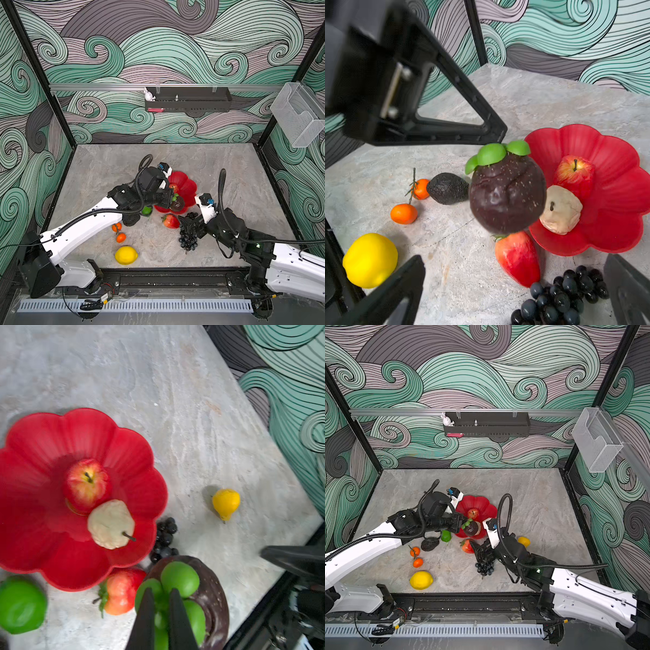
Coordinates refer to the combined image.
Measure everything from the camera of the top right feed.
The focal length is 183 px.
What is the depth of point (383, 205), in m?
0.39
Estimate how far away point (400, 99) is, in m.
0.10
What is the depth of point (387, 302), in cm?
6.8
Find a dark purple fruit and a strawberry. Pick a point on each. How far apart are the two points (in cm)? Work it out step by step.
Dark purple fruit: pixel (507, 193), depth ~ 11.3 cm
Strawberry: pixel (518, 257), depth ~ 25.0 cm
Offset across the image ~ 10.6 cm
Depth offset = 25.0 - 11.3 = 13.7 cm
Straight-line distance = sqrt(offset across the image**2 + depth offset**2) = sqrt(10.6**2 + 13.7**2) = 17.3 cm
